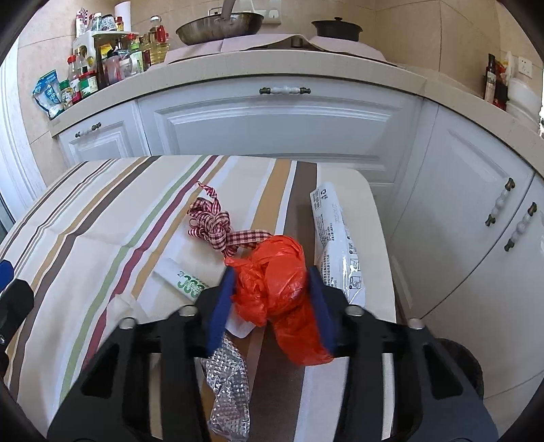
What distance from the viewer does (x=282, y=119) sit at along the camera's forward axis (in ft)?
1.598

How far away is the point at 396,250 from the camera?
69.2cm

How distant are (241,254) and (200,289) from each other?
50mm

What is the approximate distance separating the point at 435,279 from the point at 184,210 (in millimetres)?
650

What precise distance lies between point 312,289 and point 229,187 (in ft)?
0.607

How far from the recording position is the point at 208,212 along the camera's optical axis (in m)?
0.182

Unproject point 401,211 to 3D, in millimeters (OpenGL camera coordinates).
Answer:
(458, 29, -648)

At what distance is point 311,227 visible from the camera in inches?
7.93

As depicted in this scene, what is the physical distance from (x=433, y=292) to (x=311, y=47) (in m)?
0.755

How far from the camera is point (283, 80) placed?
41.2 centimetres

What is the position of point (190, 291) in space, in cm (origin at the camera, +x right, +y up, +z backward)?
(-6.0, -5.2, -13.7)

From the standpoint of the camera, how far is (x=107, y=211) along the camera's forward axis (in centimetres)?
22.7

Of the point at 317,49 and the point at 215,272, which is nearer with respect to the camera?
the point at 215,272

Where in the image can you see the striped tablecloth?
[101, 221]

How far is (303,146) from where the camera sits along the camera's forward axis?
54.0 cm

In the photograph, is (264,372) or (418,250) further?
(418,250)

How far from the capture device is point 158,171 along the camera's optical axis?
302 mm

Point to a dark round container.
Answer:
(471,366)

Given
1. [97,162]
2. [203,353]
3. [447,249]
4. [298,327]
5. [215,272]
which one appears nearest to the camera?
[203,353]

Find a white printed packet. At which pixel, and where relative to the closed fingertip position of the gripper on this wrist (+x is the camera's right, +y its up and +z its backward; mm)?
(336, 245), offset (45, 18, -19)

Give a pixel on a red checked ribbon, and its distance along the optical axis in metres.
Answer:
[217,227], 0.160 metres

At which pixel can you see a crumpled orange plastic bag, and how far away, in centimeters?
[275, 282], 11.1 centimeters
